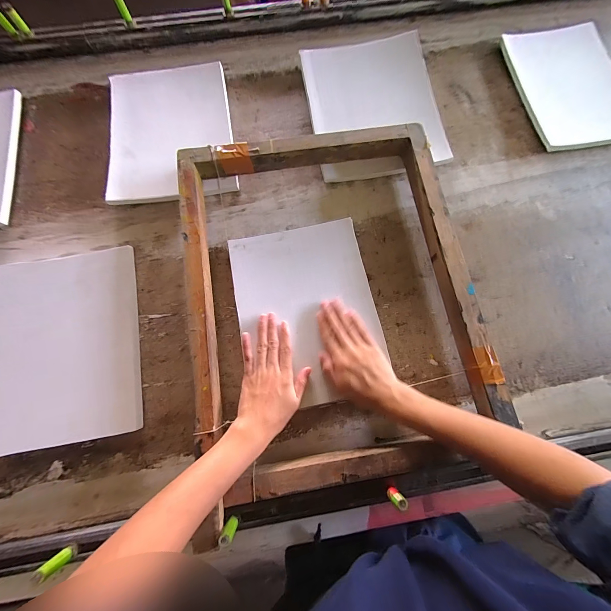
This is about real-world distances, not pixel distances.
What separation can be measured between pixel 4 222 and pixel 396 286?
2.113 feet

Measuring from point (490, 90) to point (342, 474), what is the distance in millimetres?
718

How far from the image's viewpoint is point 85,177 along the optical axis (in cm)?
50.2

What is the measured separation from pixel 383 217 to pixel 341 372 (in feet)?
0.90

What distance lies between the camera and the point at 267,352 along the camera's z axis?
1.303ft

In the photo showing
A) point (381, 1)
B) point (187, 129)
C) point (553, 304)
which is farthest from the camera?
point (381, 1)

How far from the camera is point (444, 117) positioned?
533mm

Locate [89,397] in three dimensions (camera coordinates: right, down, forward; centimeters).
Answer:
(-29.9, 12.8, 39.4)

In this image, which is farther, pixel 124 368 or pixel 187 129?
pixel 187 129

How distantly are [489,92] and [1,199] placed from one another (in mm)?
892

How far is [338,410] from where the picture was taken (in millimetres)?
403

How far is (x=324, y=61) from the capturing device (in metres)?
0.54

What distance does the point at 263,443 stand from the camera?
34.0 centimetres

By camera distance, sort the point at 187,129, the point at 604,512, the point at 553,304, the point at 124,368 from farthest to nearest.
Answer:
1. the point at 187,129
2. the point at 553,304
3. the point at 124,368
4. the point at 604,512

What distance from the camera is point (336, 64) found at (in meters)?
0.54

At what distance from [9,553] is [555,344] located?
76.8 cm

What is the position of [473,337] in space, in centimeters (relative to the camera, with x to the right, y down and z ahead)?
(22.8, 4.3, 38.6)

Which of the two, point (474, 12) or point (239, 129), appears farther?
point (474, 12)

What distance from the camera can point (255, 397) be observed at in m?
0.37

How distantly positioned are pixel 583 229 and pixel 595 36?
1.403ft

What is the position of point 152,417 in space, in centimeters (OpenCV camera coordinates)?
(-21.4, 15.6, 39.6)

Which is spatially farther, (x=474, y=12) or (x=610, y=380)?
(x=474, y=12)

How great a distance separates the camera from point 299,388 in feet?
1.26
